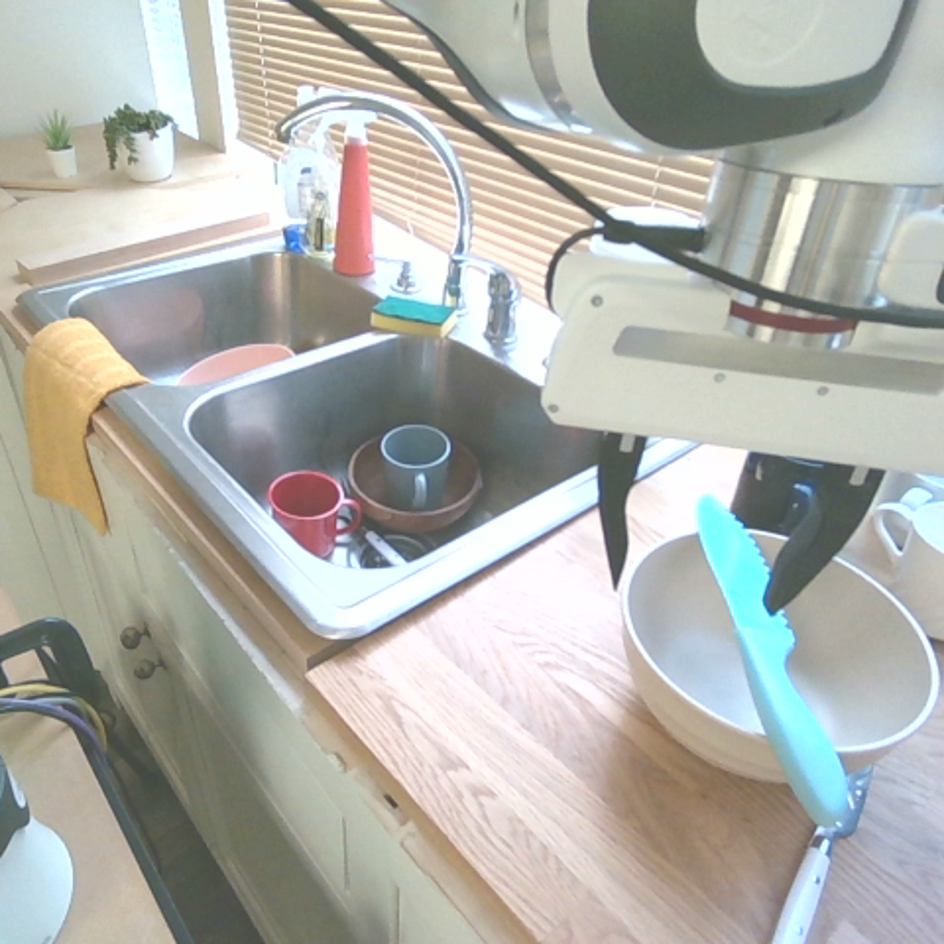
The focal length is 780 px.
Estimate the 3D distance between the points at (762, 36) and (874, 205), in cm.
8.9
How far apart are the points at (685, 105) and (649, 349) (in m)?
0.128
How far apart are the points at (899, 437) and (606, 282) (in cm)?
14.7
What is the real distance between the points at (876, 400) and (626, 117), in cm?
18.1
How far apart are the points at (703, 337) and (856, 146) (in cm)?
9.3
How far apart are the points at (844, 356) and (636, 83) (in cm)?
16.8
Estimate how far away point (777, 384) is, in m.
0.345
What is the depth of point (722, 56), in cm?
23.6
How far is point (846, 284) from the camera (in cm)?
29.8
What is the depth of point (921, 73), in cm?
26.4
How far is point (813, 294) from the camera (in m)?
0.302
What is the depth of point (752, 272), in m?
0.311
